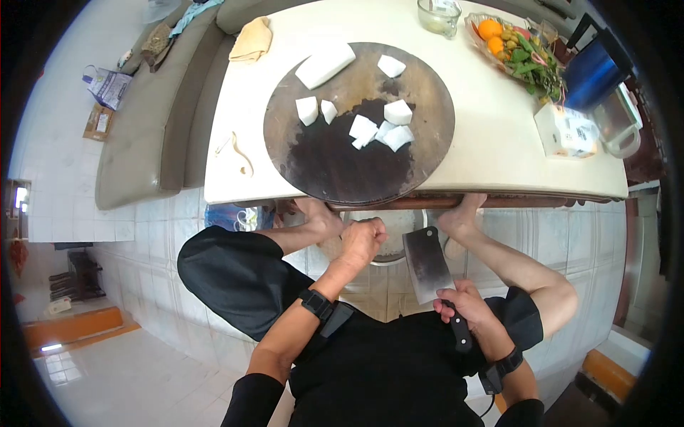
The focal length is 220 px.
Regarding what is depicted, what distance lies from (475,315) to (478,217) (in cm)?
53.0

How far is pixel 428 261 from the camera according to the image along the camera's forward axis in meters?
0.417

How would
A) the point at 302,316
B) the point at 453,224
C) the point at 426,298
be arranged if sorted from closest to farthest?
the point at 302,316 → the point at 426,298 → the point at 453,224

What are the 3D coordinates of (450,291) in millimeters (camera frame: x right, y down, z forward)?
(190, 116, 335)

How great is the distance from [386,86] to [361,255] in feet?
0.971

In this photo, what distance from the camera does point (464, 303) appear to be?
0.988ft

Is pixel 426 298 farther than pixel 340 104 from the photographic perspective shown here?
Yes

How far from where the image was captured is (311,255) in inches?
32.73

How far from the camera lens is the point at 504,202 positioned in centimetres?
58.6

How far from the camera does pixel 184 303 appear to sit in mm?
973

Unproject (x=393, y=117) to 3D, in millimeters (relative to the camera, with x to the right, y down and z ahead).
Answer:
(72, -147, 268)

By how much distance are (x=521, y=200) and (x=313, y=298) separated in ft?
2.422

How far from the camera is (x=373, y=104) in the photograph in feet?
0.969

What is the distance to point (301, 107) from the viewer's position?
285 mm

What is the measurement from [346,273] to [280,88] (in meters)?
0.357

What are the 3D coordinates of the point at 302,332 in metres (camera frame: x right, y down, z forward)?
(-0.062, 0.176, 0.324)

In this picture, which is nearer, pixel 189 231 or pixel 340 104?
pixel 340 104

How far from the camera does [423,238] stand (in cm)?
44.9

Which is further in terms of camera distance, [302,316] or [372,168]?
[302,316]

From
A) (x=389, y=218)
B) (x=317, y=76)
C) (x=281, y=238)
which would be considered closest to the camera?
(x=317, y=76)

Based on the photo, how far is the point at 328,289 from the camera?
36.5 centimetres

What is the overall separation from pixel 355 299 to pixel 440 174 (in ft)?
1.999

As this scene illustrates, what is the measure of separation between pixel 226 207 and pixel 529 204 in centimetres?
111.7
